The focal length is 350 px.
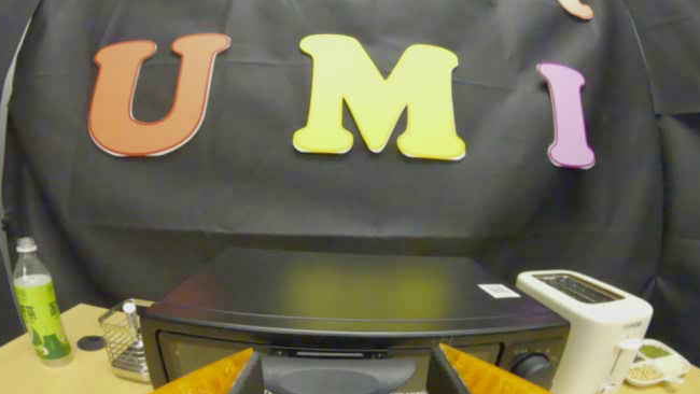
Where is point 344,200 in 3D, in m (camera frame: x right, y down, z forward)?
(-0.011, 0.007, 0.633)

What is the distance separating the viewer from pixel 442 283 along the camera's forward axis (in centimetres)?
32.4

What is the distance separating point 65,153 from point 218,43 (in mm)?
417

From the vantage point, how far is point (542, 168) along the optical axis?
689 millimetres

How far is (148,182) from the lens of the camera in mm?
586

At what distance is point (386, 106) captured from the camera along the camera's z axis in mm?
676

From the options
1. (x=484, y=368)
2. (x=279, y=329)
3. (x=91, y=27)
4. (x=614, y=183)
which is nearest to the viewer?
(x=484, y=368)

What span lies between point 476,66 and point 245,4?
0.546m

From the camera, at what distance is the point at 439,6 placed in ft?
2.432

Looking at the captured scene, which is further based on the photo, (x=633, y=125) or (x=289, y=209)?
(x=633, y=125)

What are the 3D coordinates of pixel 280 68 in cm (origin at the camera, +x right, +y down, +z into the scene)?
(-13.7, -29.9, 65.7)

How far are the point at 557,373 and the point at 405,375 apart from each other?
26.6 centimetres

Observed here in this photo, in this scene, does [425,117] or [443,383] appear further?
[425,117]

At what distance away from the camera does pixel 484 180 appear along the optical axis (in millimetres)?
669

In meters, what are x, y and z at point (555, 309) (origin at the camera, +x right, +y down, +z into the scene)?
(0.244, 0.145, 0.345)

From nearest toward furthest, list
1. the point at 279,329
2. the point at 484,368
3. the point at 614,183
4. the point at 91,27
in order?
the point at 484,368
the point at 279,329
the point at 91,27
the point at 614,183

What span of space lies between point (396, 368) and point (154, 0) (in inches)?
37.40

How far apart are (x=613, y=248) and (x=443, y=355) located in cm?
88.4

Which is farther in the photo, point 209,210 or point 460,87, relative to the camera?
point 460,87

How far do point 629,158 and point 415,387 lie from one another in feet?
3.115

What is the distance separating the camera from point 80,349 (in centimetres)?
38.2

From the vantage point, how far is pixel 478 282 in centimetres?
32.8

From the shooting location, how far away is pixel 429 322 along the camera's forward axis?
0.751 feet
